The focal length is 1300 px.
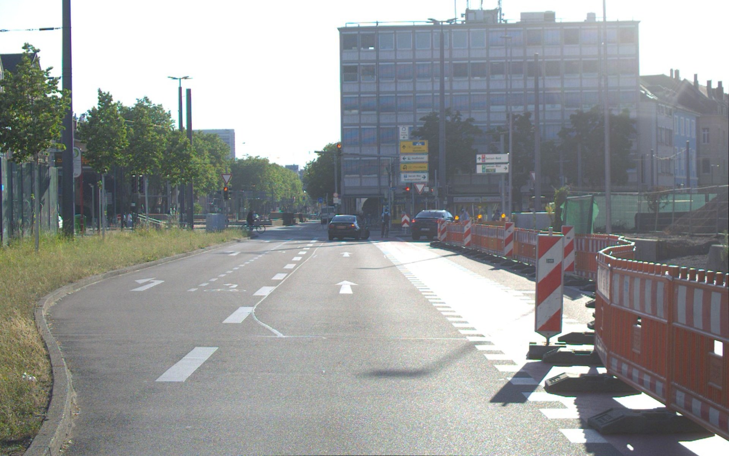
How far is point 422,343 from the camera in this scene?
15.5 metres

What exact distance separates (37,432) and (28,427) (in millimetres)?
492

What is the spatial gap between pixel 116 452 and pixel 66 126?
90.0 ft

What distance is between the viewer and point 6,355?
40.5 ft

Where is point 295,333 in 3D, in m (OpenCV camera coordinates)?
(-0.85, 1.38, 16.43)

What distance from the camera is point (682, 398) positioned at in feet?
29.2

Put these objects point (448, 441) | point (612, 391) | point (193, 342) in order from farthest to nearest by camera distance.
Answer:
1. point (193, 342)
2. point (612, 391)
3. point (448, 441)

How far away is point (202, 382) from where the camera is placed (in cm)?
1167

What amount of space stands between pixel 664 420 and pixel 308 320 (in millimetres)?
9796

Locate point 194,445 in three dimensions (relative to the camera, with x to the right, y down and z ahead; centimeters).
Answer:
(-109, 144, 848)

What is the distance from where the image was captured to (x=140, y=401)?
10.7m

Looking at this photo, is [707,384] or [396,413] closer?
[707,384]

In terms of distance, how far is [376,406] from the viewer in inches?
406

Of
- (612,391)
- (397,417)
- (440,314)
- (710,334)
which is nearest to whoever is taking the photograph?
(710,334)

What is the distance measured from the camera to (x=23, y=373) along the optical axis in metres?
11.0

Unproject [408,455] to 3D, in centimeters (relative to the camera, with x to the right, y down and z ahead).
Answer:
(29, 147, 827)

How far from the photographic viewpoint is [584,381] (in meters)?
11.1

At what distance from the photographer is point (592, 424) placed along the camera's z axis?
9.49 meters

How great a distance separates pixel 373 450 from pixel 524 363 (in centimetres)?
548

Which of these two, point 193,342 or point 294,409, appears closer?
point 294,409

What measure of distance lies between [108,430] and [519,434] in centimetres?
287

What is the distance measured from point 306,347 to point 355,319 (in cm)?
393

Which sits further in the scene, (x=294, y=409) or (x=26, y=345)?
(x=26, y=345)
